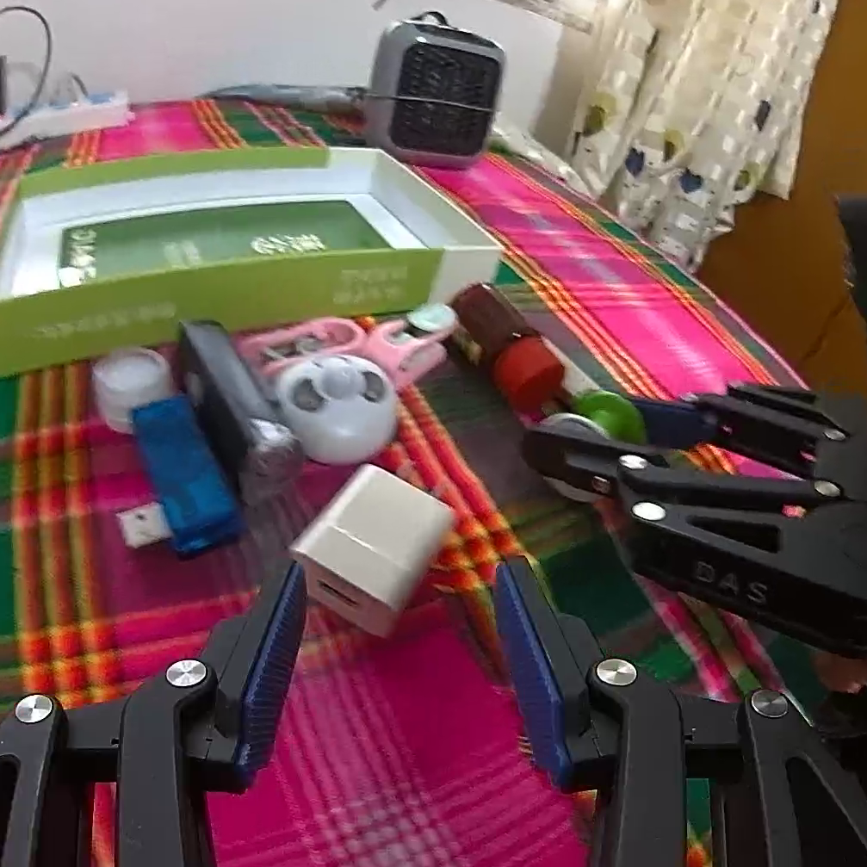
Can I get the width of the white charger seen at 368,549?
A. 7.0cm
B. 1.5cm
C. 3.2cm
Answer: C
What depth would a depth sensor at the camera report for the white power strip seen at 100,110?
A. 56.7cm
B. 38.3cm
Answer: B
